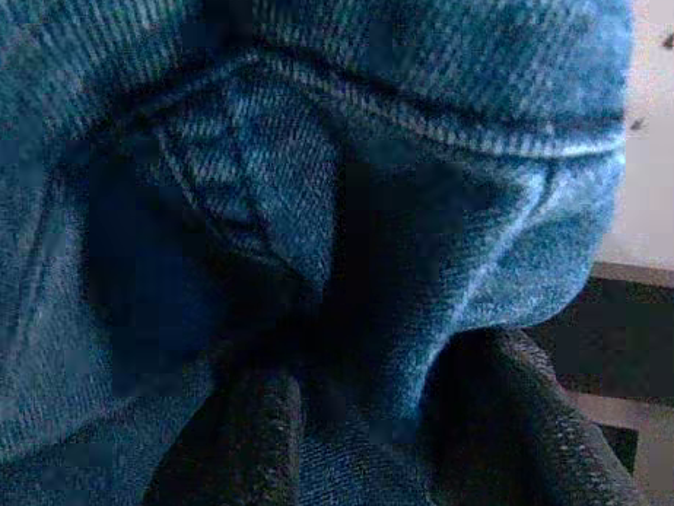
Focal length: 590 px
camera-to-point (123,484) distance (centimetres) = 10.6
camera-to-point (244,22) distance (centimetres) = 6.3
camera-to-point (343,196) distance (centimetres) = 7.5
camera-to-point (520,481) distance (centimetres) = 6.4
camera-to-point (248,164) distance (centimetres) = 7.3
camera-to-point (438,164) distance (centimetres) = 6.3
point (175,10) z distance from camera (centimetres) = 6.1
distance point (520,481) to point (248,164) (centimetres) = 4.9
